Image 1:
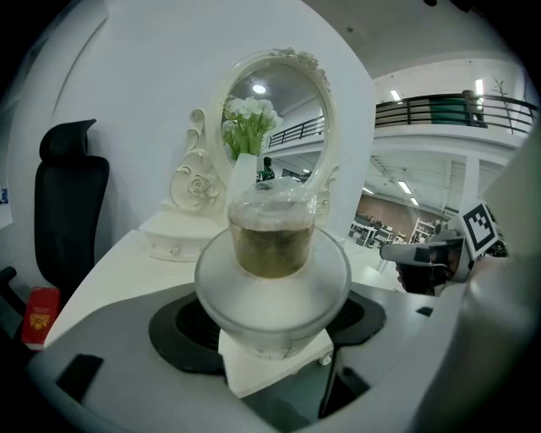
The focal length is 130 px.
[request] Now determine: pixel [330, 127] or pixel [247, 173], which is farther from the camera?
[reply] pixel [330, 127]
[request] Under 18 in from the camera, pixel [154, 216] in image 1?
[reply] yep
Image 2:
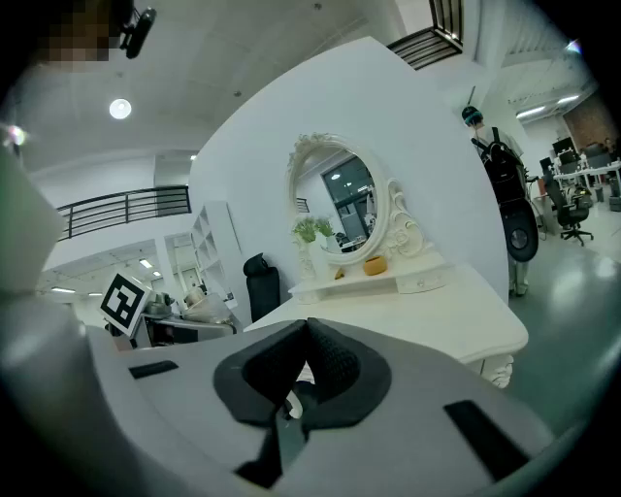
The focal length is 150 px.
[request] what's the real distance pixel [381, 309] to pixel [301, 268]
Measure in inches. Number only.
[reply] 21
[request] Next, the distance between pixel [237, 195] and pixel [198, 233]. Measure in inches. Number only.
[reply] 36
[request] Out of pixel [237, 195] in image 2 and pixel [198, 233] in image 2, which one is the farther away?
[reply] pixel [198, 233] in image 2
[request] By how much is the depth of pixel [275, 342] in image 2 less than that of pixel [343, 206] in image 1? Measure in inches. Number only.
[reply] 24
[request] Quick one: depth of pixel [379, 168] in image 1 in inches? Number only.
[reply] 119
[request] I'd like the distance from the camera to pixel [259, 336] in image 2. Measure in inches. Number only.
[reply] 3
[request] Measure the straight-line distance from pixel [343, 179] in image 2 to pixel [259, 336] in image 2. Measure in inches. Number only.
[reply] 29
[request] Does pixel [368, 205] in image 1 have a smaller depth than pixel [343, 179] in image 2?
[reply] nope
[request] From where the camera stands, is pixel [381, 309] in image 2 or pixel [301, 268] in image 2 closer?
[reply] pixel [381, 309] in image 2
